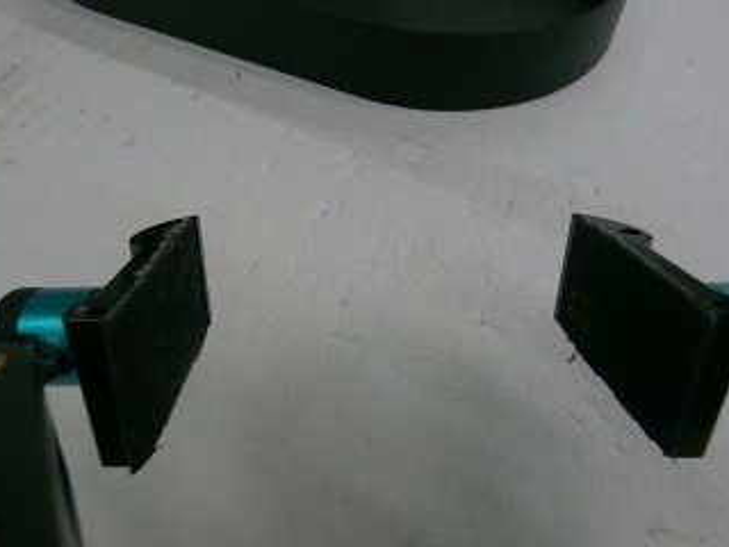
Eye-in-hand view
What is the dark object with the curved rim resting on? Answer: It is resting on the whitish, scuffed surface.
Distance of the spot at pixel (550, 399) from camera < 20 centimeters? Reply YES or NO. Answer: YES
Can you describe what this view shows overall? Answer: Two dark gripper pads face each other from the left and right, with an empty gap between them. Below them is a pale, slightly scuffed surface, and a dark object with a rounded rim is partly visible at the top.
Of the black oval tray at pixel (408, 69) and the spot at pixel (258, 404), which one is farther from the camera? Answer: the black oval tray at pixel (408, 69)
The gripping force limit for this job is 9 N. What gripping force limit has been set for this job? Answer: 9 N
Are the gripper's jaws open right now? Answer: Yes, they're open.
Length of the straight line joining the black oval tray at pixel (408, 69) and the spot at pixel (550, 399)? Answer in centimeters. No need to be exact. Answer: about 12 centimeters
